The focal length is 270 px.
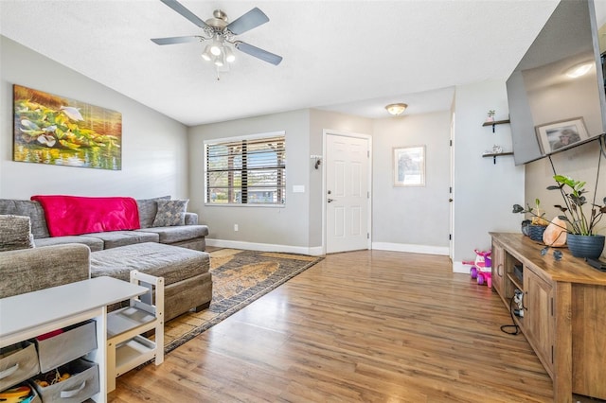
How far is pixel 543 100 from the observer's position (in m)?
2.01

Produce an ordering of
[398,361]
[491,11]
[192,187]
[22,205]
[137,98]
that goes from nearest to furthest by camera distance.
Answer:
[398,361] → [491,11] → [22,205] → [137,98] → [192,187]

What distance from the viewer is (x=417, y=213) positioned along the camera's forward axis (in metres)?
4.55

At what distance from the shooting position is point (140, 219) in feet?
13.6

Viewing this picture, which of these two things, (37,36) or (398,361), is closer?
(398,361)

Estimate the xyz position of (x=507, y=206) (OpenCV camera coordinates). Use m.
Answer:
(2.42, 0.06, 3.16)

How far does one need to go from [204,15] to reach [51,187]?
298cm

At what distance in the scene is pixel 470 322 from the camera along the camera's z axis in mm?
2070

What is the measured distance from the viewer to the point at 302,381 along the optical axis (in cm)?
141

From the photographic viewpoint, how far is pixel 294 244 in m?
4.46

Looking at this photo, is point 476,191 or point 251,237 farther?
point 251,237

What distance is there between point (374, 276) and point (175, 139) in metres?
4.42

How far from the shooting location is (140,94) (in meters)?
4.16

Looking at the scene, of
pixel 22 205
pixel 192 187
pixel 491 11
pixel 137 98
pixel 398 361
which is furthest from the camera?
pixel 192 187

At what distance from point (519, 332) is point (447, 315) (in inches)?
18.0

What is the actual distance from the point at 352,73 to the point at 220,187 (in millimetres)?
3251

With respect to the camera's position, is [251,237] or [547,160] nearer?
[547,160]

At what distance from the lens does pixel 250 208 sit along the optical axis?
4.86m

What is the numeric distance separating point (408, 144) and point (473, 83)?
55.9 inches

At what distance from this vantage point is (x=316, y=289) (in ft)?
9.12

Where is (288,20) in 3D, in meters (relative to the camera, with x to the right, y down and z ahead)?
(-0.13, -1.65, 2.43)

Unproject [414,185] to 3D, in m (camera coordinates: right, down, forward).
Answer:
(1.91, -0.27, 4.57)

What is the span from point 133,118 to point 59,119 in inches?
40.9
